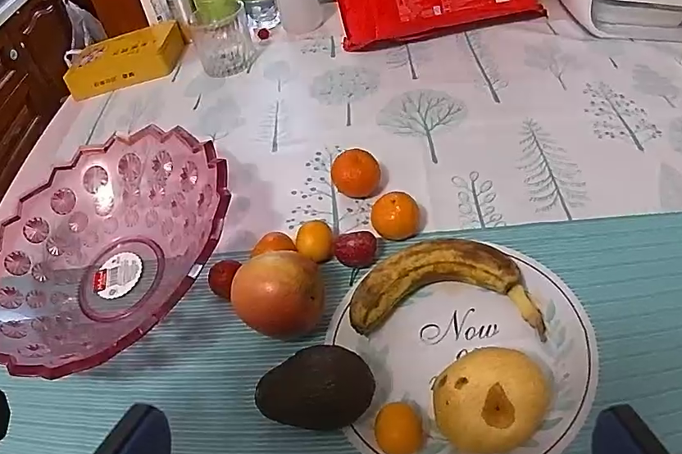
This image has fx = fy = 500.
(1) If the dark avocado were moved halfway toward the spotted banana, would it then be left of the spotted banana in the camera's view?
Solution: yes
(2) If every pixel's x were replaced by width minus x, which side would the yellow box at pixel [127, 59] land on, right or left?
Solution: right
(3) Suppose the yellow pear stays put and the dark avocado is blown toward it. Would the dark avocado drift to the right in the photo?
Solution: yes
